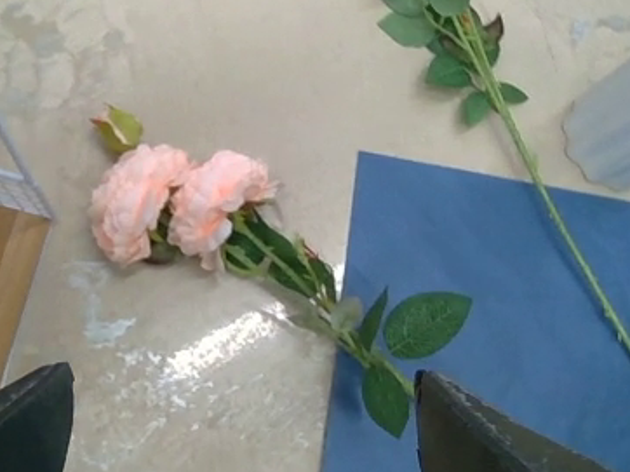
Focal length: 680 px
Tell me whether point x=173, y=441 is closer to the camera than point x=39, y=457. (yes/no)
No
What's the as-the-crow-flies distance from point x=373, y=281 to point x=620, y=343?
Approximately 188 millimetres.
Camera distance of point x=613, y=446?
I'd say 472 millimetres.
Can you tell me whether point x=620, y=343 or point x=301, y=450 is closer to the camera?
Point x=301, y=450.
distance from camera to point x=298, y=215?
It's 468 millimetres away.
How far from the camera would you say point x=373, y=281 is?
It's 466 millimetres away.
dist point x=173, y=441 to point x=298, y=215?
170 millimetres
Taking depth into account, what's the distance between point x=301, y=450 and point x=613, y=446?
Best guess: 220 millimetres.
